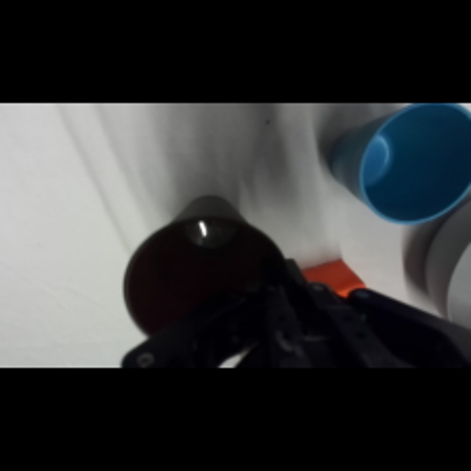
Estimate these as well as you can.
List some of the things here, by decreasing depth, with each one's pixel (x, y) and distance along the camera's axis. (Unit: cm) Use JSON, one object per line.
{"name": "orange block", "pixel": [337, 276], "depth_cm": 24.9}
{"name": "white bowl", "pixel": [448, 259], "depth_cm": 22.4}
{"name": "blue cup", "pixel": [413, 165], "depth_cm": 21.6}

